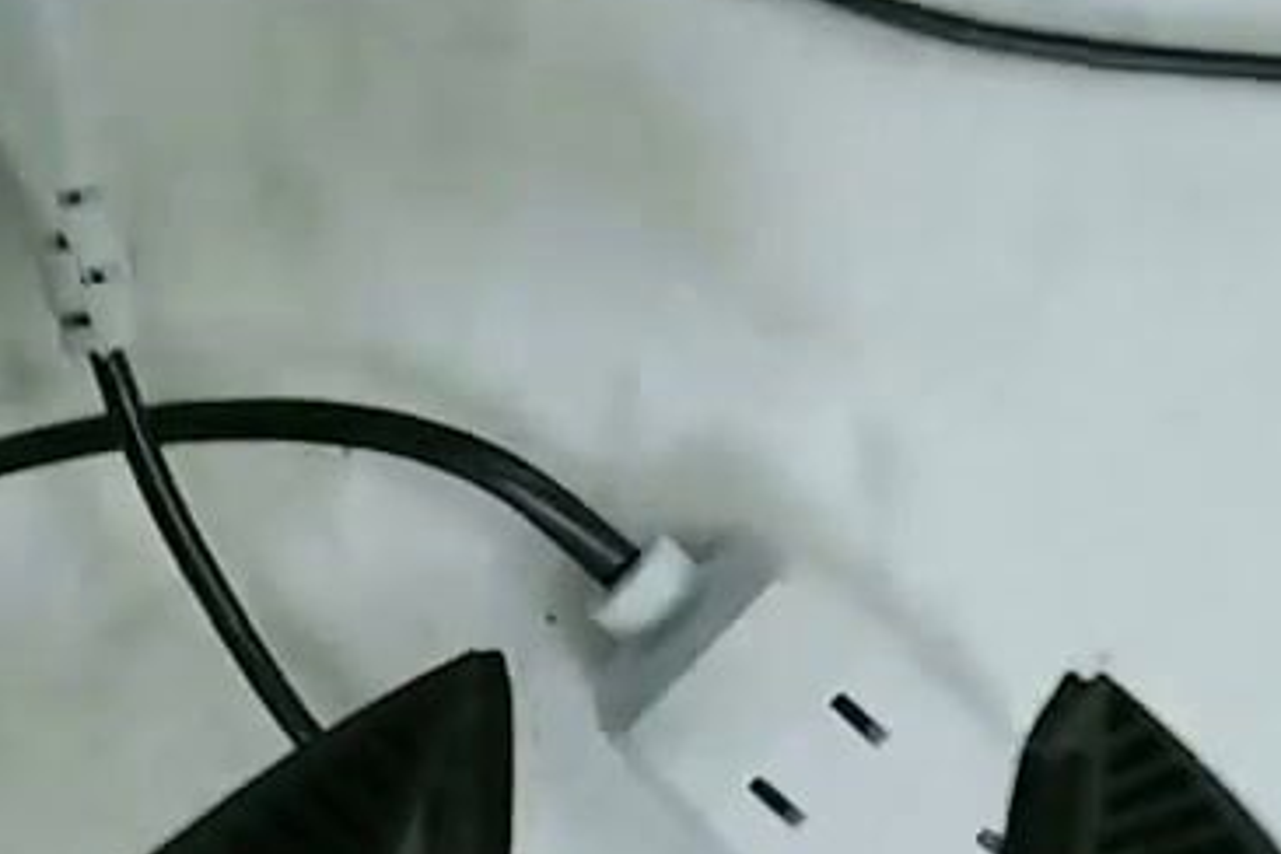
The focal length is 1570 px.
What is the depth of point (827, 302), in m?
0.172
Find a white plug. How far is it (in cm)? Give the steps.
Location: (768, 701)
Edges: (729, 844), (911, 651)
Size in the image = √((911 - 729)² + (844 - 651)²) = 265 px
Actual size ≈ 2.9 cm
Distance from the camera = focal length × actual size / size in the image = 1570 × 2.9 / 265 = 17.2 cm
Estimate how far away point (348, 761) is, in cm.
11.9
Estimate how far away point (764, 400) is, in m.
0.173
